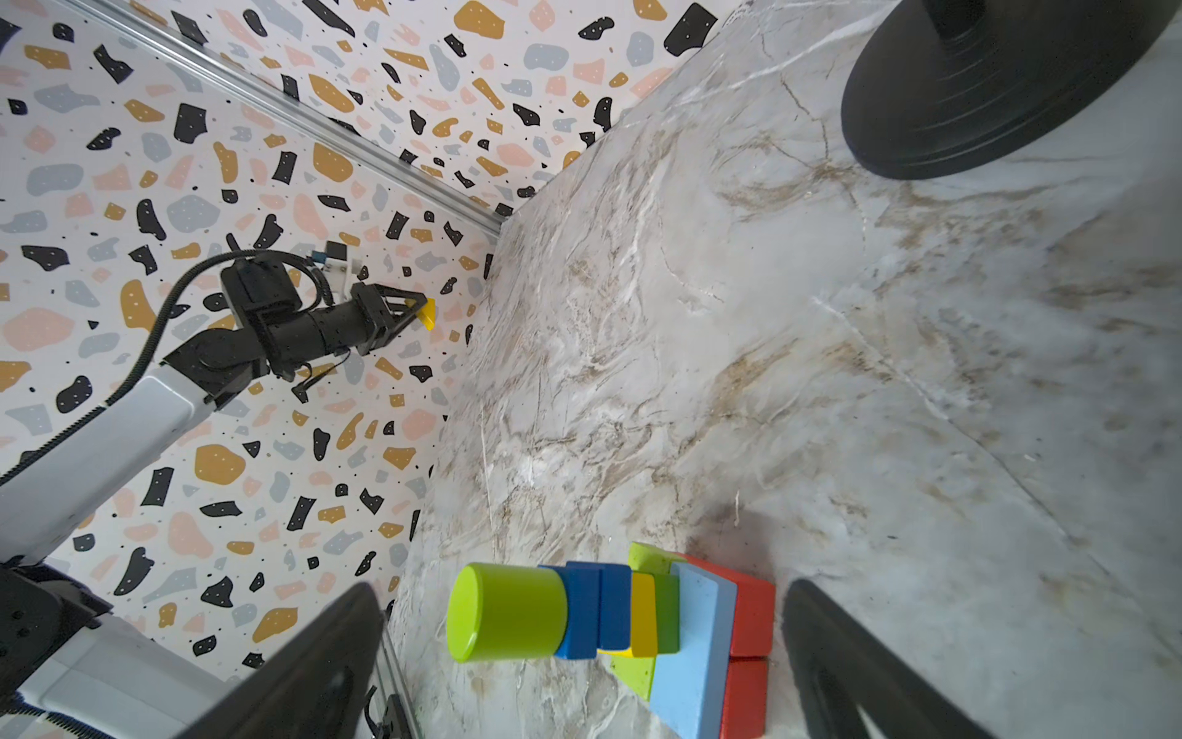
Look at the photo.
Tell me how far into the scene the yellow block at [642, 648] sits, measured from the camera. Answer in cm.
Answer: roughly 17.2 centimetres
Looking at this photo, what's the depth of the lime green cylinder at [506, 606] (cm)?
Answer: roughly 14.8 centimetres
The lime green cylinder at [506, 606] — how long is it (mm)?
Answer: roughly 44 millimetres
